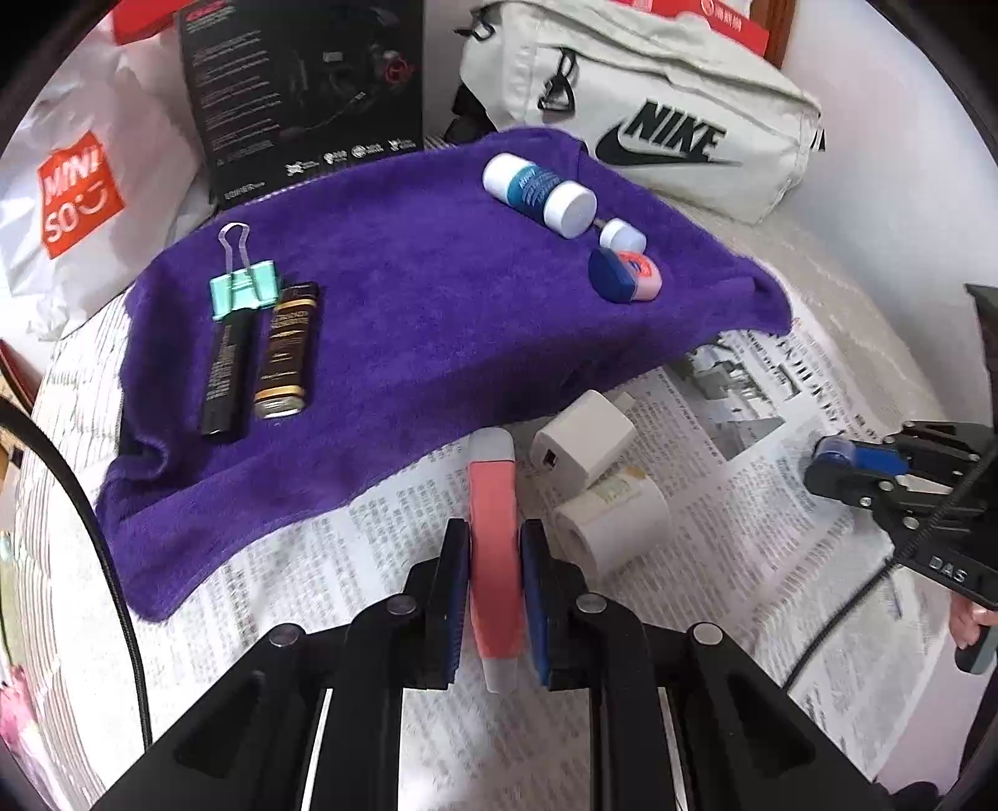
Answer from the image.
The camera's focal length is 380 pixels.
Could you estimate the x, y, z coordinates of the charger plug relative to the camera? I'd like them in mm, and the axes are x forward, y right, z up.
(126, 30, -4)
Tell me the x, y and z of the tape roll as seen from the camera, in mm, with x forward, y right, z up.
(113, 38, -28)
Estimate the offset from the camera to the bottle in mm, expressed along x forward, y right, z up.
(203, 30, 148)
Report x, y, z in mm for the pink tube, relative to the camera, with axes x forward, y right, z up.
(117, 1, -30)
camera frame is x forward, y right, z up. where is the binder clip, in mm?
(171, -143, 78)
